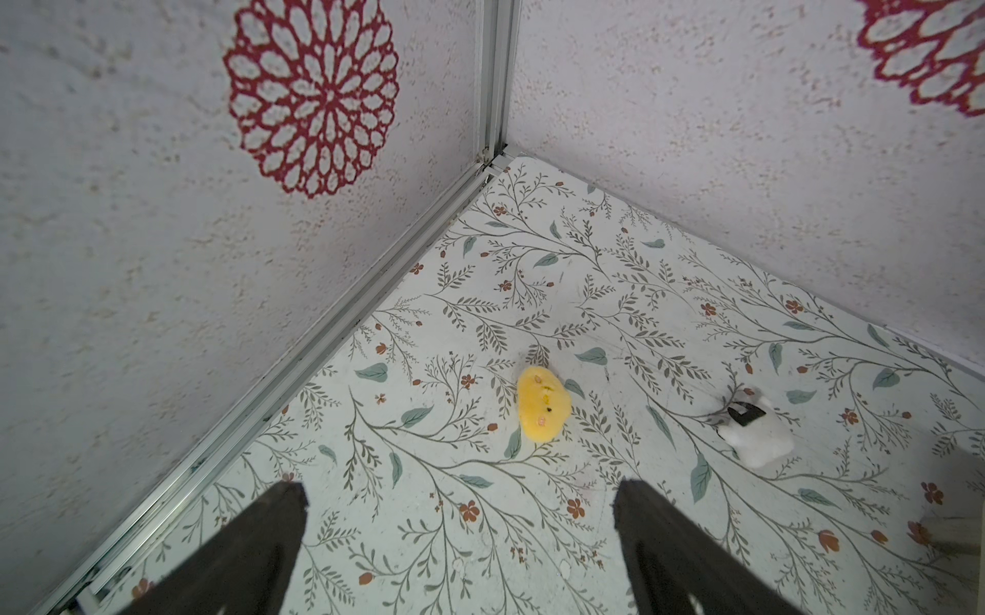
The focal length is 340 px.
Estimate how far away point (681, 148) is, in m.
0.40
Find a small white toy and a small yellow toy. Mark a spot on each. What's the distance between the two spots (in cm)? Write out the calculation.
Small white toy: at (754, 432), depth: about 29.4 cm
Small yellow toy: at (542, 395), depth: about 30.8 cm
Gap across the image: about 18.1 cm
Depth gap = 30.8 - 29.4 = 1.4 cm
Straight-line distance = sqrt(gap across the image^2 + depth gap^2) = sqrt(18.1^2 + 1.4^2) = 18.2 cm
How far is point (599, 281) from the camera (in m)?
0.40
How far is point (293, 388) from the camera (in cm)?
35.8
